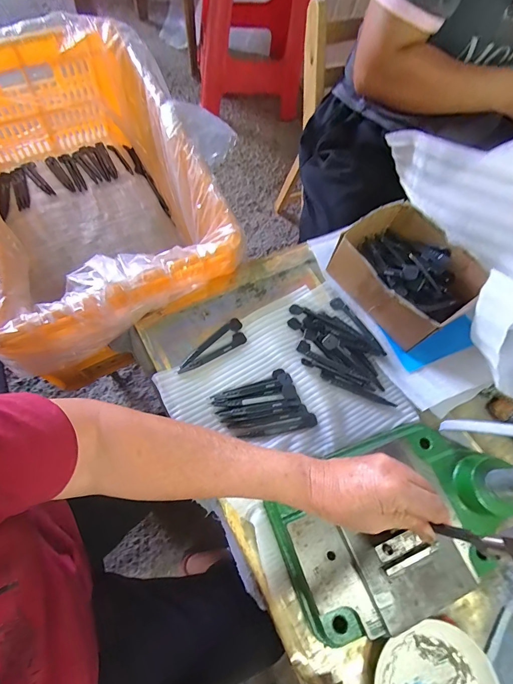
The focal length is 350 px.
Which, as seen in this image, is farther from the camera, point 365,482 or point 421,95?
point 421,95

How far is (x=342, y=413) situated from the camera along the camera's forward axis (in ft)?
1.404

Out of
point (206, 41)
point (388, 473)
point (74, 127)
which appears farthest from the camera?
point (206, 41)

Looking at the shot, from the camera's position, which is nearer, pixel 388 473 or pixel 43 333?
pixel 388 473

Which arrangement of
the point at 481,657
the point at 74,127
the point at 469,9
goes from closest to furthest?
the point at 481,657 < the point at 469,9 < the point at 74,127

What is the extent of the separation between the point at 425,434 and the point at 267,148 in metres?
1.176

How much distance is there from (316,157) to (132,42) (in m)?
0.384

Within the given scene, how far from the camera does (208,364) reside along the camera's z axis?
42.6 centimetres

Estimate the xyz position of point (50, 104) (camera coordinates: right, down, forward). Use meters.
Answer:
(-0.353, -0.402, 0.594)

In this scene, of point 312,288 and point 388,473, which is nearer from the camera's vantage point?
point 388,473

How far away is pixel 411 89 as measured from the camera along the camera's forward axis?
0.582 m

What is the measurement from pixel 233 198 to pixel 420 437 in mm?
1026

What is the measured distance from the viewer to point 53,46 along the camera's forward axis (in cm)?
53.3

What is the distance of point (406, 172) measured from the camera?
523 mm

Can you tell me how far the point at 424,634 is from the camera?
35.1 cm

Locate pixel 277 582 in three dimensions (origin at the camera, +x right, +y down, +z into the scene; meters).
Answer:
(0.020, 0.244, 0.338)

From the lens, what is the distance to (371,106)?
2.372ft

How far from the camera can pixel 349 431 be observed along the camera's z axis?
421mm

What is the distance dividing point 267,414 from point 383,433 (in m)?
0.144

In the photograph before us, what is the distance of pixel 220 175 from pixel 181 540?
1124mm

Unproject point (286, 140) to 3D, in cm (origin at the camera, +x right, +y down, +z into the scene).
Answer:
(9.6, -69.0, 127.4)

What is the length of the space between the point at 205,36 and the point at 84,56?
70.3 centimetres

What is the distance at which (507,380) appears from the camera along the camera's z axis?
16.58 inches
